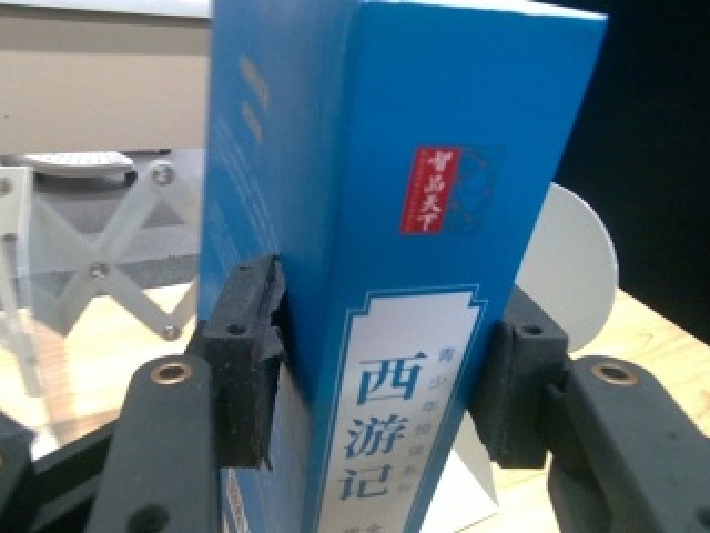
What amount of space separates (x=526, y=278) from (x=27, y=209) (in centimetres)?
22.7

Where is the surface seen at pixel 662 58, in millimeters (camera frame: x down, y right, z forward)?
(-471, 692, 1151)

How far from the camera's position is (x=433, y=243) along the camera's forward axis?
0.228 ft

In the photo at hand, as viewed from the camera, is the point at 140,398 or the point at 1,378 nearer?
the point at 140,398

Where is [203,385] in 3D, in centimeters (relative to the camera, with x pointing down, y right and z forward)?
(1.7, -2.2, 6.6)

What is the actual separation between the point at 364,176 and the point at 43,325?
0.762ft

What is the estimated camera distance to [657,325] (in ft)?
1.50

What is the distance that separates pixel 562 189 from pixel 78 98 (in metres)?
1.32

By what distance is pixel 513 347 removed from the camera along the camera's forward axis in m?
0.08

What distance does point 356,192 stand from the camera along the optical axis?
2.46 inches

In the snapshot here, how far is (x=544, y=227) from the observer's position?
221 millimetres

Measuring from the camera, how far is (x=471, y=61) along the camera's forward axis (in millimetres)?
58

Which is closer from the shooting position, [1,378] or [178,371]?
[178,371]

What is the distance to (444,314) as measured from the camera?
7.7cm

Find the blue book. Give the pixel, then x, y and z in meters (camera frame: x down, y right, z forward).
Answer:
(396, 223), at (-0.006, 0.005, 0.066)

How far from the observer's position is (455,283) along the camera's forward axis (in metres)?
0.07

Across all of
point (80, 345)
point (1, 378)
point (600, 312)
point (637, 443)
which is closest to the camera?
point (637, 443)
